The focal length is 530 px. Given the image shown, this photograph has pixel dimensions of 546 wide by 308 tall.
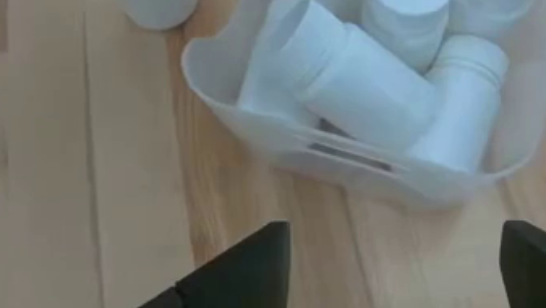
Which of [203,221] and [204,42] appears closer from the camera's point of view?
[203,221]

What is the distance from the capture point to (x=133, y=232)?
0.886ft

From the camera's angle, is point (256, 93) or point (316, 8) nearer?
point (316, 8)

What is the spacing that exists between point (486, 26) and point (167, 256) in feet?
0.614

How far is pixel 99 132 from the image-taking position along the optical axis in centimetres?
29.2

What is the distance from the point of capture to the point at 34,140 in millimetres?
294

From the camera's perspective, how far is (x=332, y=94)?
8.45 inches

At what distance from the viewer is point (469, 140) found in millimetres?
223

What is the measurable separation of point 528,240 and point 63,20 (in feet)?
0.980

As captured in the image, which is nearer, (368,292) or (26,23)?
(368,292)

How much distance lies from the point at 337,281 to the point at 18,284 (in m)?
0.152

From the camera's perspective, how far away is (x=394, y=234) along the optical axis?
25.3 centimetres

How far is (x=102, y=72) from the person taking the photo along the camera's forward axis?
305 mm

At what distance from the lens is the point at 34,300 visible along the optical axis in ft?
0.867

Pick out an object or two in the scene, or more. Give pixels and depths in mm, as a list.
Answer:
- basket (311,161): 264 mm

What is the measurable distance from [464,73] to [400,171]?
5.4 cm

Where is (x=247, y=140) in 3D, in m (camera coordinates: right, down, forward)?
(-0.012, -0.007, 0.270)

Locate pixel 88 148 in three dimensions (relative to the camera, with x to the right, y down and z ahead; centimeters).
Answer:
(-9.4, -0.3, 28.9)
